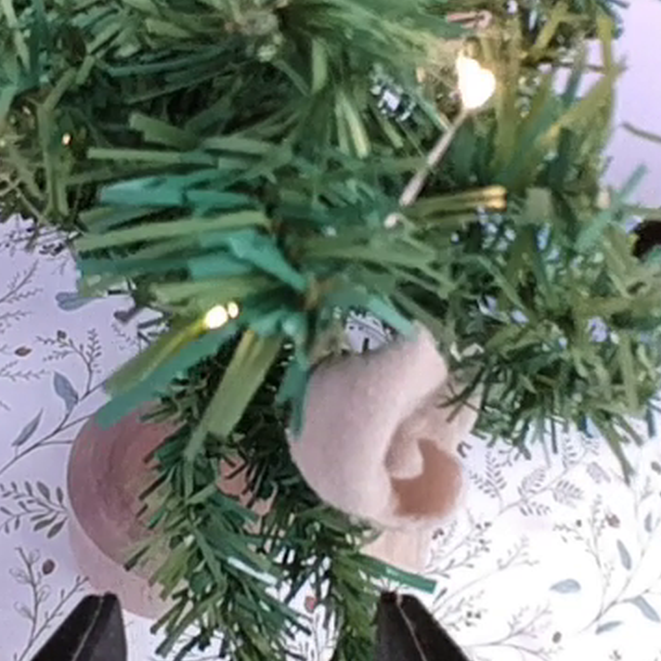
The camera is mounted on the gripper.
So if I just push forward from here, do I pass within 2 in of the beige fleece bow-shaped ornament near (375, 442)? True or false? True
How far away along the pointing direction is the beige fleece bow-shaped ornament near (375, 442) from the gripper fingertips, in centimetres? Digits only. 2.9
